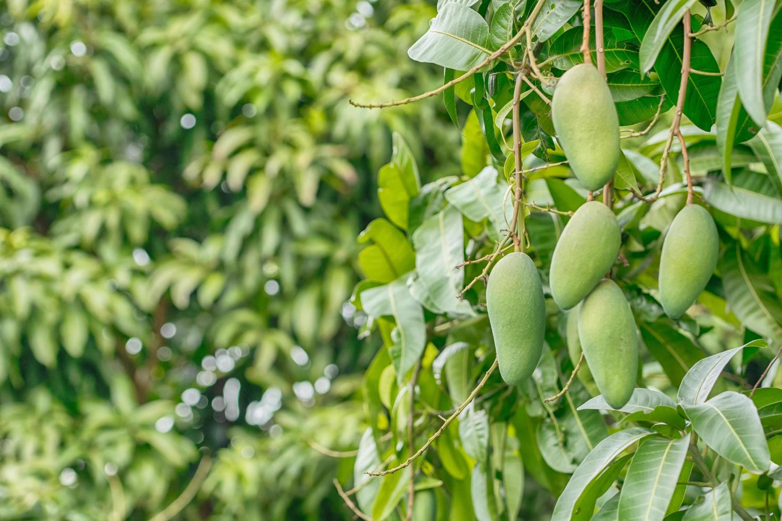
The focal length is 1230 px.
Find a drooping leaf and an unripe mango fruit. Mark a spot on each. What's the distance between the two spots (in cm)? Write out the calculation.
Drooping leaf: pixel (732, 429), depth ≈ 120.3 cm
Unripe mango fruit: pixel (516, 316), depth ≈ 112.2 cm
Offset across the image ≈ 24.7 cm
Depth offset = 120.3 - 112.2 = 8.1 cm
Straight-line distance = √(offset across the image² + depth offset²) = √(24.7² + 8.1²) = 26.0 cm
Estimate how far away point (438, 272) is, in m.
1.734
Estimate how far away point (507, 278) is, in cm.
113.2
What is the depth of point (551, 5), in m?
1.320
